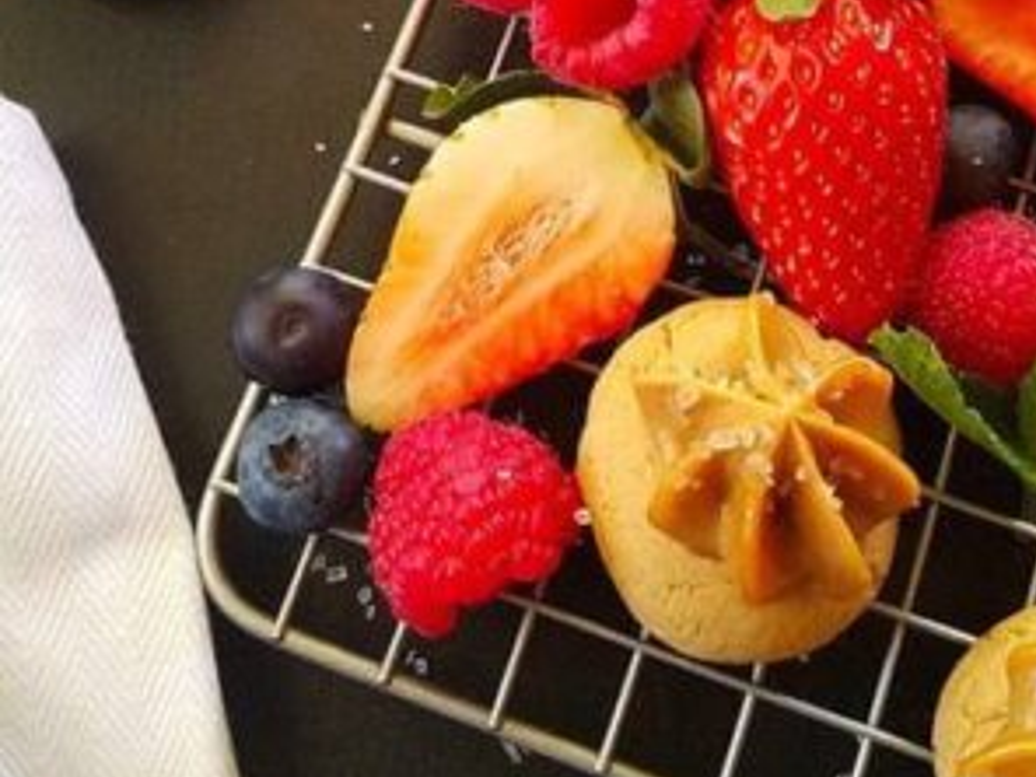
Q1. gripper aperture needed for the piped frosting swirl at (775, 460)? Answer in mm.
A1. It measures about 32 mm.

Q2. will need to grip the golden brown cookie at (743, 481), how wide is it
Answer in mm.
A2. 38 mm

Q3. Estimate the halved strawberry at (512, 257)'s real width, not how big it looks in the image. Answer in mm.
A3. Best guess: 27 mm.

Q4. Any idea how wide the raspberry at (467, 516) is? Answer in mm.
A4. roughly 21 mm

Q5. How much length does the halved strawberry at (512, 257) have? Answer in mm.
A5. It measures roughly 45 mm.

